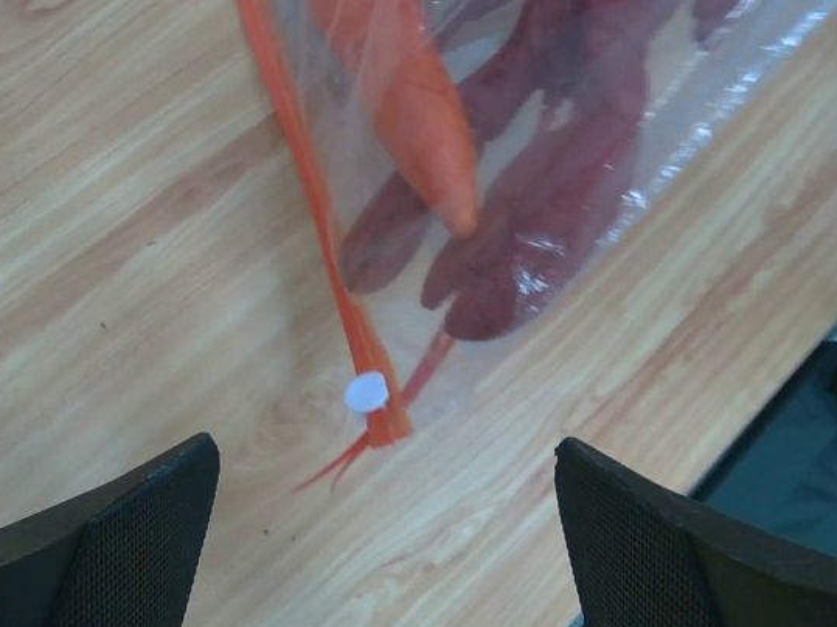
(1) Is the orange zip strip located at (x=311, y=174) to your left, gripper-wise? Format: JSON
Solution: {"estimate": true}
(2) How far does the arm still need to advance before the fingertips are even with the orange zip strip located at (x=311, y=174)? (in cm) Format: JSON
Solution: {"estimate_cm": 15.5}
